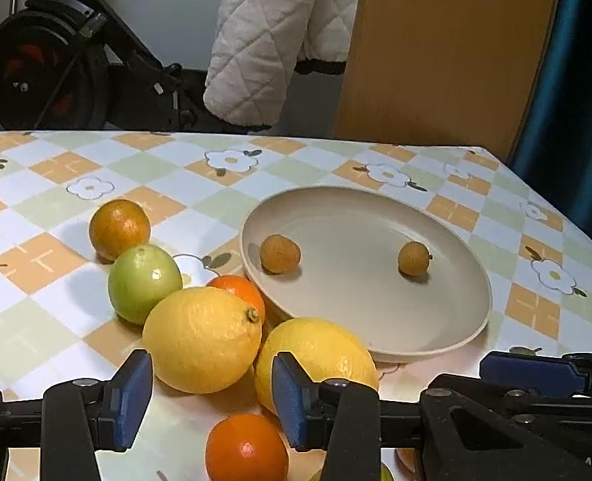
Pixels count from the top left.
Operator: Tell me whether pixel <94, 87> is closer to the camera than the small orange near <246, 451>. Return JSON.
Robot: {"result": false}
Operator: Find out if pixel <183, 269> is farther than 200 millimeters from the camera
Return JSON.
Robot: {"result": true}
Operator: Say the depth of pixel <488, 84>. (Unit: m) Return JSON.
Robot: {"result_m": 0.689}
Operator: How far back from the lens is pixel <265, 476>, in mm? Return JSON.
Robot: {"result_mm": 185}
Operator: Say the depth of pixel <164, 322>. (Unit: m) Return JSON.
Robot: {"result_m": 0.219}
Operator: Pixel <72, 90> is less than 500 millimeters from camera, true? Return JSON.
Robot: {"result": false}
